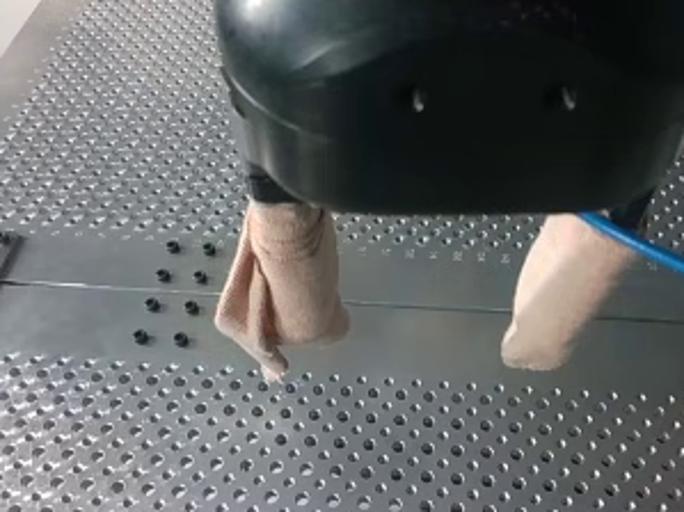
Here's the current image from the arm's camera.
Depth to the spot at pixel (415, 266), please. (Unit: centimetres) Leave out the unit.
58.3

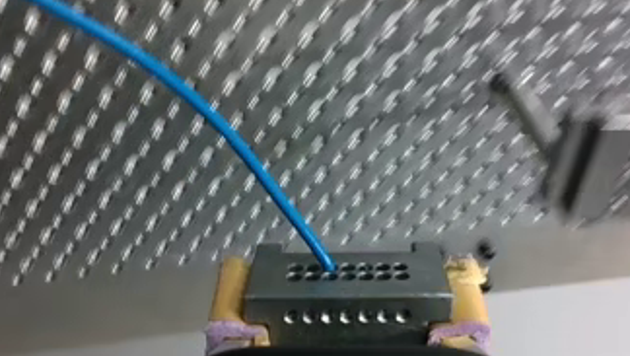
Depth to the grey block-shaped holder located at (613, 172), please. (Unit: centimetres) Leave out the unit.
18.8

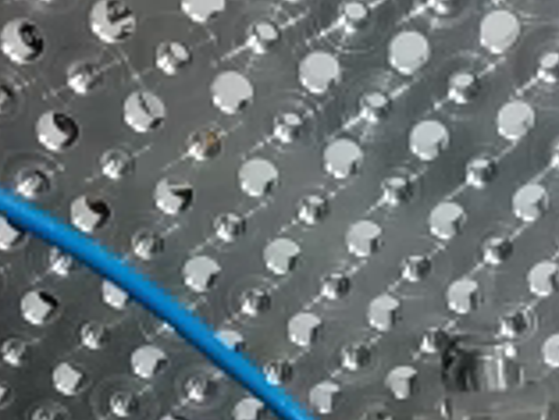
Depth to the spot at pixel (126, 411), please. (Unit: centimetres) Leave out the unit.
27.5

